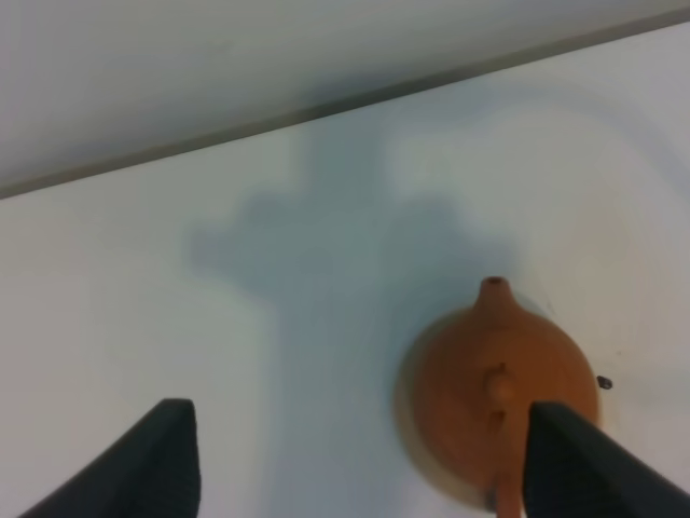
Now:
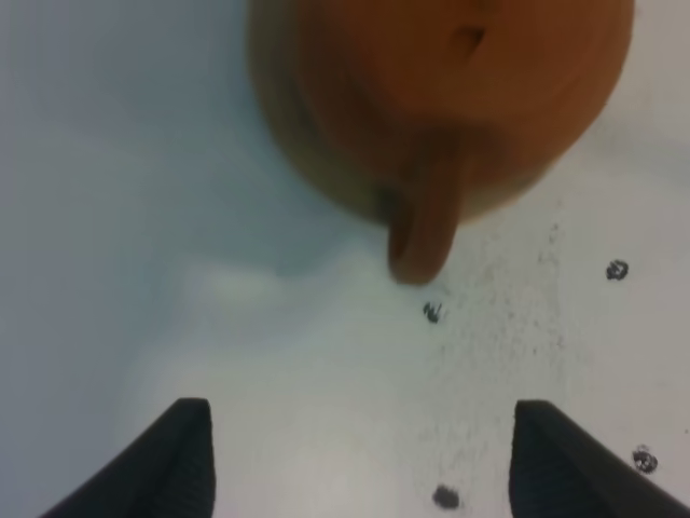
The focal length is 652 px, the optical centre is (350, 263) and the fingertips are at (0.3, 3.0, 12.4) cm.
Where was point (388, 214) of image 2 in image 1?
[493, 506]
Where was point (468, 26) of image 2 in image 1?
[495, 411]
